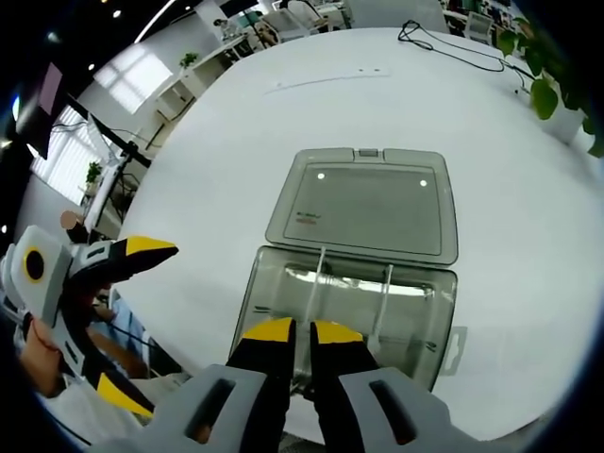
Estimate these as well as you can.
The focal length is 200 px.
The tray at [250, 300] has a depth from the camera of 15.6 centimetres.
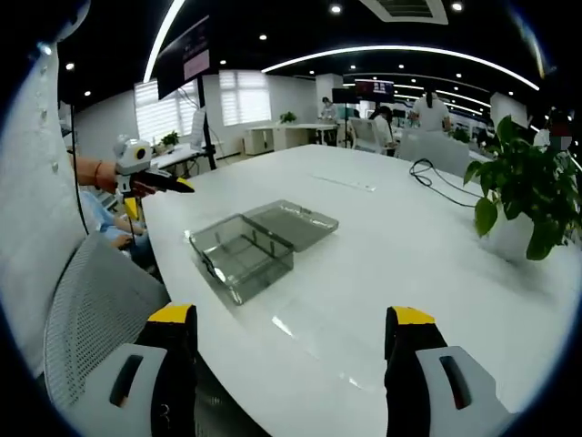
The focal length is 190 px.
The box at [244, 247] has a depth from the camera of 35.5 centimetres.
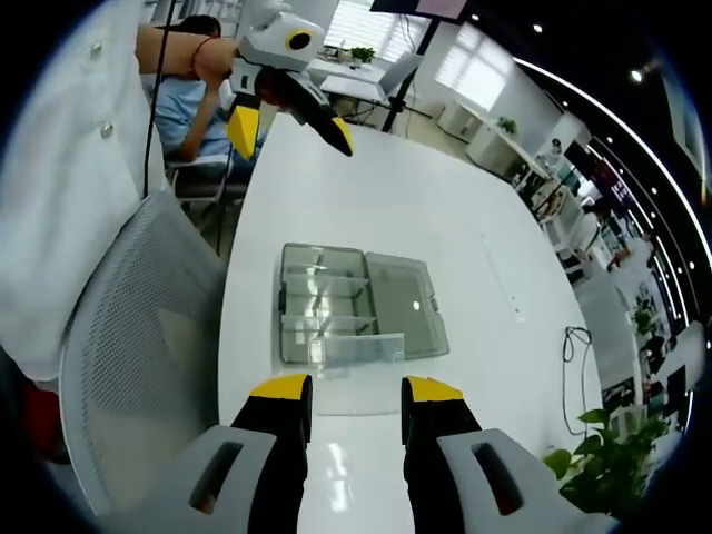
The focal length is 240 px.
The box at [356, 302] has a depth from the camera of 33.7 centimetres.
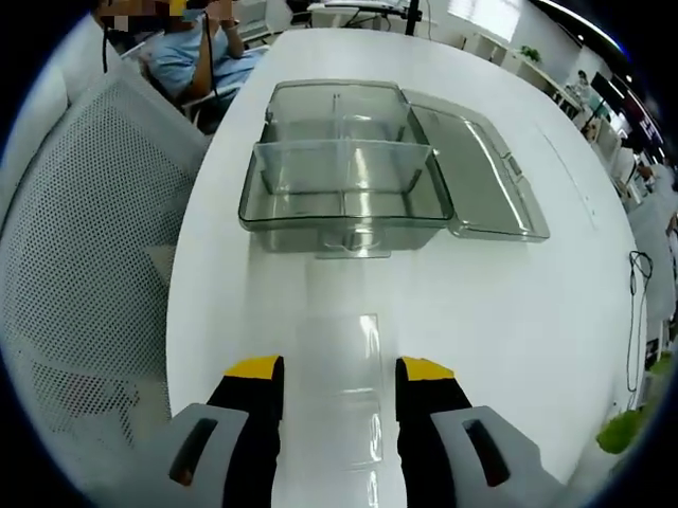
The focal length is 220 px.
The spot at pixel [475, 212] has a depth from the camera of 13.3 centimetres.
